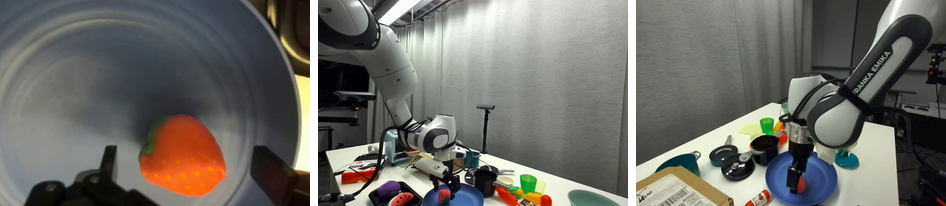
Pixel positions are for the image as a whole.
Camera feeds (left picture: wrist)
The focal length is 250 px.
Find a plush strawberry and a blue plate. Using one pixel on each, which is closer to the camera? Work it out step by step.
Plush strawberry: at (183, 156), depth ≈ 14.6 cm
Blue plate: at (52, 98), depth ≈ 18.1 cm
Depths: 14.6 < 18.1
Answer: plush strawberry
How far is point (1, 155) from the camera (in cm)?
19.6
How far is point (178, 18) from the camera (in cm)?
15.8
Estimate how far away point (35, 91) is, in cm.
17.9
